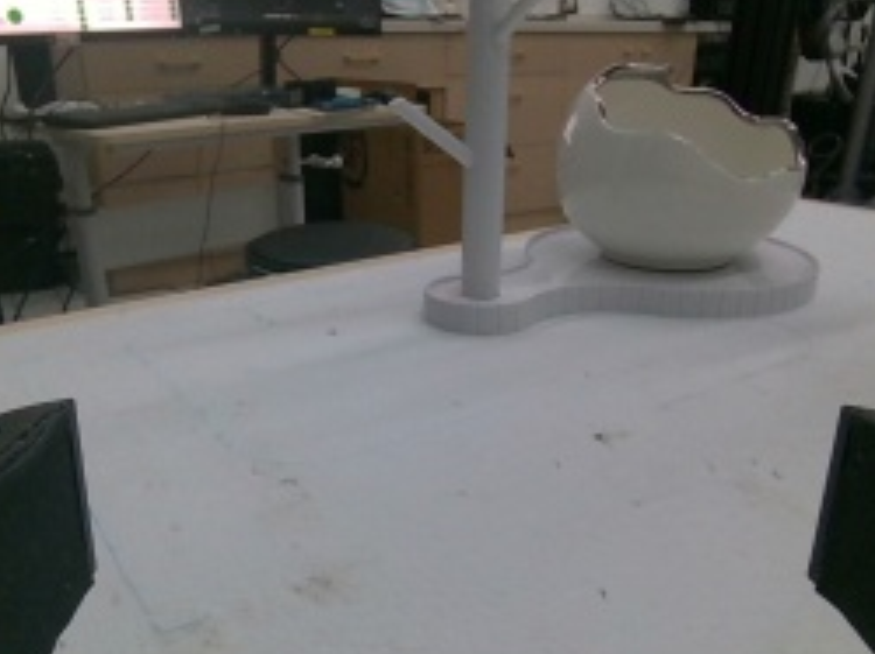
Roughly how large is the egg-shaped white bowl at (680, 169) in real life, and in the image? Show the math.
Real span ≈ 12.2 cm
Opposite edges: (565, 132), (774, 222)
Span in the image = sqrt((774 - 565)^2 + (222 - 132)^2) = 228 px
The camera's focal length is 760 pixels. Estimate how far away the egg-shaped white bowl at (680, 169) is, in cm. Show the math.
Depth = focal length * real span / span in the image = 760 * 12.2 / 228 = 40.7 cm
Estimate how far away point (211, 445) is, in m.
0.282
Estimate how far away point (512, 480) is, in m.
0.257
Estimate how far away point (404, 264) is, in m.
0.507
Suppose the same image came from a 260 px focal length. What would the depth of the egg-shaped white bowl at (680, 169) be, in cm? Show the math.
Depth = focal length * real span / span in the image = 260 * 12.2 / 228 = 13.9 cm
